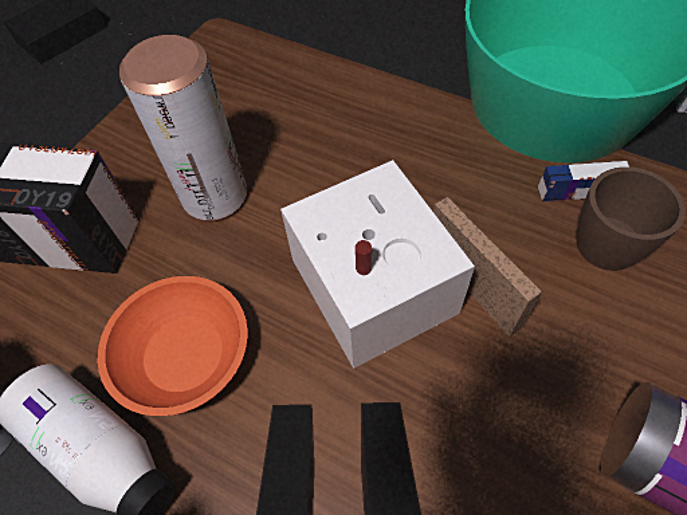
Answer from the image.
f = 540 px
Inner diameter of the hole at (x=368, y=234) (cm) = 0.8
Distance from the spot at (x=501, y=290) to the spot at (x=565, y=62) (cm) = 27.5
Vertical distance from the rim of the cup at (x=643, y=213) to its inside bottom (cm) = 4.5
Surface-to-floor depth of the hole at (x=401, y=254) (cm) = 0.5
